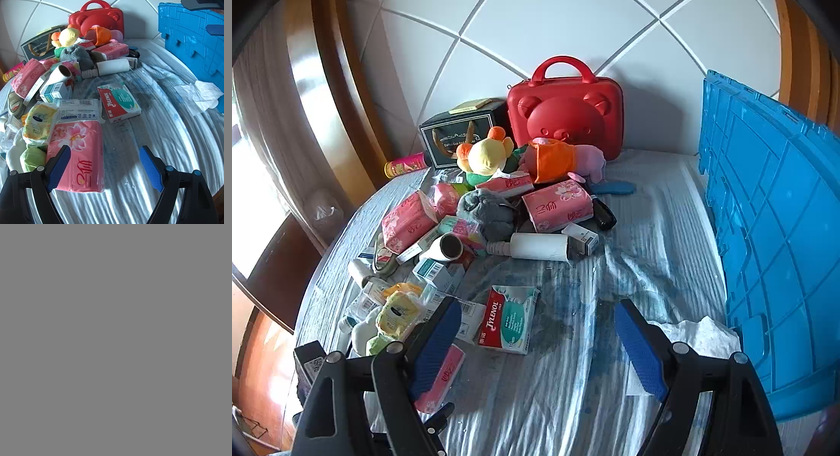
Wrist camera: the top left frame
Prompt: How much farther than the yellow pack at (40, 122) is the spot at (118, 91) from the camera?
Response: About 3.8 inches further away.

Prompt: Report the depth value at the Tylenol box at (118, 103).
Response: That's 8.9 inches.

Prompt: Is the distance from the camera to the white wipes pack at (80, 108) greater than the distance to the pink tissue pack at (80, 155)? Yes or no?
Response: yes

